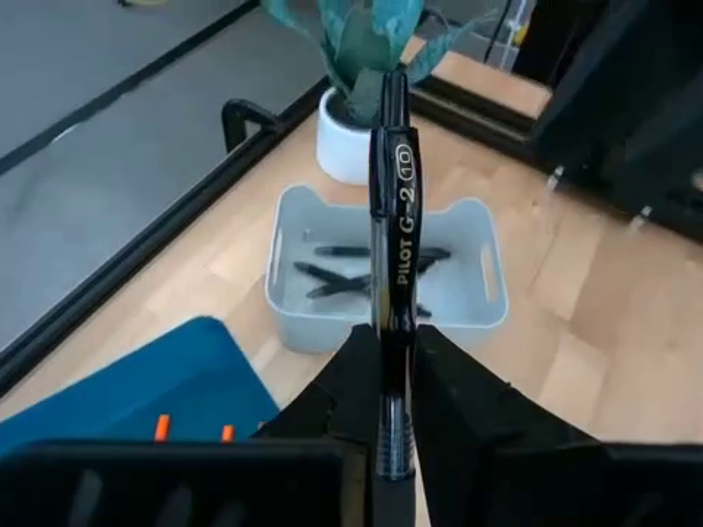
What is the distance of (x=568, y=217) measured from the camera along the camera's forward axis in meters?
0.560

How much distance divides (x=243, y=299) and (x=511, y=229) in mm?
307

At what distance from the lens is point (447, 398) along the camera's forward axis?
0.232 feet

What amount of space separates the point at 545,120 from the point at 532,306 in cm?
37.5

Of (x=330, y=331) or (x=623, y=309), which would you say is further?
(x=623, y=309)

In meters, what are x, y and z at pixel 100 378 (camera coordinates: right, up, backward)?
(-0.183, -0.084, -0.342)

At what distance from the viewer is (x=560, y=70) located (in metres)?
0.890

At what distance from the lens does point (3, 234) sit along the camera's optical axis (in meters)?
1.502

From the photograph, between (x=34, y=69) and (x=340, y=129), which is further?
(x=34, y=69)

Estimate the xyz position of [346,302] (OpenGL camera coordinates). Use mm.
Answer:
(-5, -38, -465)

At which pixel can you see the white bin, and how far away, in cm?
[484, 271], 44.8 cm

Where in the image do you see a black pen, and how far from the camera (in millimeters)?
[391, 220], 98 millimeters

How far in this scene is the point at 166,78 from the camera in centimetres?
207.0

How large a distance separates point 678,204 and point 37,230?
67.12 inches

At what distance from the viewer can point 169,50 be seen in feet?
7.222

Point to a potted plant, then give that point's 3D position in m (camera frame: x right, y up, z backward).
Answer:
(359, 60), at (0.008, 0.189, -0.442)

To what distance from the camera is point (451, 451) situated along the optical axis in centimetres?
6.9

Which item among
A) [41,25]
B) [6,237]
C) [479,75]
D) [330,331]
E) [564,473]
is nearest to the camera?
[564,473]

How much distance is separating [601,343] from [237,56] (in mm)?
2189

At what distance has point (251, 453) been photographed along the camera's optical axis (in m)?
0.035
